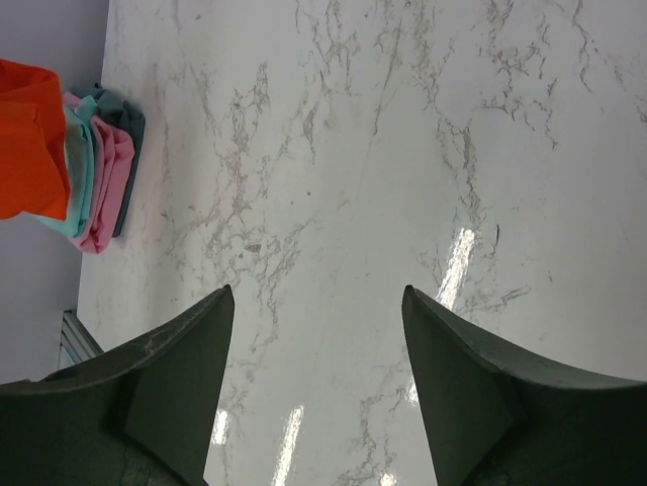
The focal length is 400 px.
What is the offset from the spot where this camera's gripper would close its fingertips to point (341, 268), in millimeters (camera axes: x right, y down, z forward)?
(18, 0, 185)

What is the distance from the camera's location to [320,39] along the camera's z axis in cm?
34.6

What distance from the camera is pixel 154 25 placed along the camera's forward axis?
54.6 cm

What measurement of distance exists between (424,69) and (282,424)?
337 mm

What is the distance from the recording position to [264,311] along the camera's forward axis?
0.40m

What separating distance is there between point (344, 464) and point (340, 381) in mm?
71

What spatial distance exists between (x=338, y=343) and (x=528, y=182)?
19.2cm

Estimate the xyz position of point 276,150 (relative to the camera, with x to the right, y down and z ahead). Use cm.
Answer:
(-4.4, -9.1, 38.5)

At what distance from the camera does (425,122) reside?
28.2 centimetres

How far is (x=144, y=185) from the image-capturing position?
570mm

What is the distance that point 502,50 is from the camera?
247 millimetres

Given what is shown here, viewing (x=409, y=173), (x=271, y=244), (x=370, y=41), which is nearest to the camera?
(x=409, y=173)

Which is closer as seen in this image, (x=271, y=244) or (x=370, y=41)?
(x=370, y=41)

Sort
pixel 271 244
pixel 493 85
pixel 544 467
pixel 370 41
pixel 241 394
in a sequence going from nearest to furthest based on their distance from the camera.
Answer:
1. pixel 544 467
2. pixel 493 85
3. pixel 370 41
4. pixel 271 244
5. pixel 241 394

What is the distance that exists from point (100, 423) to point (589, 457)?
0.07 metres

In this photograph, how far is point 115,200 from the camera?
57.9 cm

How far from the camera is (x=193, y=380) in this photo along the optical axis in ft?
0.34

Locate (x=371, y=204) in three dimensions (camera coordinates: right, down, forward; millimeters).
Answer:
(39, -32, 313)

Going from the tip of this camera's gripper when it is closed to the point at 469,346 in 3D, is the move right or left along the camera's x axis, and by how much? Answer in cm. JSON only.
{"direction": "right", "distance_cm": 3.6}

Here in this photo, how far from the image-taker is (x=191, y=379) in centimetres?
10.3

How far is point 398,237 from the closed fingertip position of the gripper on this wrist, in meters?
0.16

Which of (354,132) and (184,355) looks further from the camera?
(354,132)

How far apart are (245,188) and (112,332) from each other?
408 mm

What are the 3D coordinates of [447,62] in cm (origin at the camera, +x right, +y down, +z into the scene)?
(8.7, -12.5, 27.1)

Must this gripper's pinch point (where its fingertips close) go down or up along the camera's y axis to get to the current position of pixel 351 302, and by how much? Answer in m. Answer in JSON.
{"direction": "down", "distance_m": 0.027}

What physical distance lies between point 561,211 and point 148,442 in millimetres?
236

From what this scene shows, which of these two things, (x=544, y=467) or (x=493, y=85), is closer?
(x=544, y=467)
